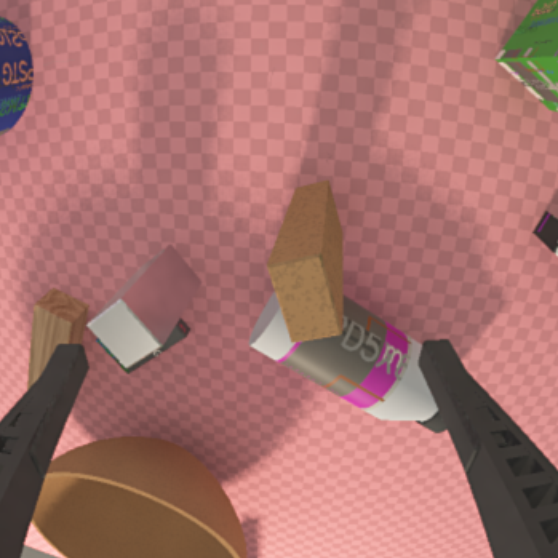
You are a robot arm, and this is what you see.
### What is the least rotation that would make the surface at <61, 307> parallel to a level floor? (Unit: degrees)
approximately 89°

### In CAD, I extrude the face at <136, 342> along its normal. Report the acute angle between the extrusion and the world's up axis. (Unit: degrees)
approximately 0°

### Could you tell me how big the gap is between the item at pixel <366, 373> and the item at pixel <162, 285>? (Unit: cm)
approximately 3.6 centimeters

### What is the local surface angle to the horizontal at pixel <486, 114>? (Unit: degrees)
approximately 0°

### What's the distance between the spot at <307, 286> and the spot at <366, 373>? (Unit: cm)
approximately 9.2 centimeters

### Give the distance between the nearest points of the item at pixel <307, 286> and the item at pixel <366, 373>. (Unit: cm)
approximately 0.9 centimeters

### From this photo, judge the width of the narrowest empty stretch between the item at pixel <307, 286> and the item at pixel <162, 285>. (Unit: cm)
approximately 6.6 centimeters

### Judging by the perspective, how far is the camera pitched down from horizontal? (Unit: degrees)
approximately 64°

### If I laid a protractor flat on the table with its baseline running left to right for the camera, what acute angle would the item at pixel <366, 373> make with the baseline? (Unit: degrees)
approximately 31°

